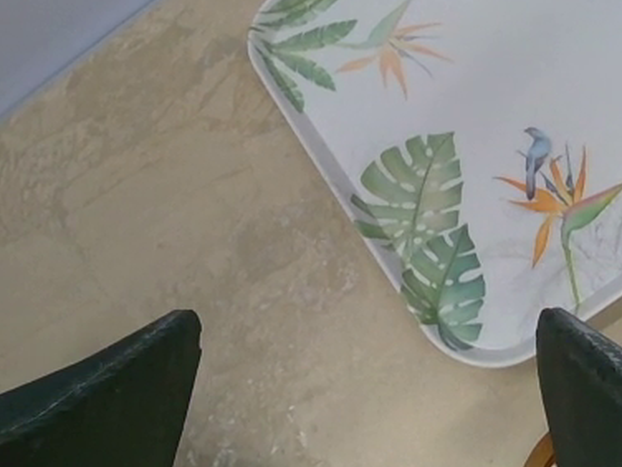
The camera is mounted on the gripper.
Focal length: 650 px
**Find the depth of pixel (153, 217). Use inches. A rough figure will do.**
18

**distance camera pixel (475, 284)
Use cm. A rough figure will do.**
36

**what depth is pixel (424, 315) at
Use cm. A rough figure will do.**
36

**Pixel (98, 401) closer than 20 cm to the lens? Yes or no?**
Yes.

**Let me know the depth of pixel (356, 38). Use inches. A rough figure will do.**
17

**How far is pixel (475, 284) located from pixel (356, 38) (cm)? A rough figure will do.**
19

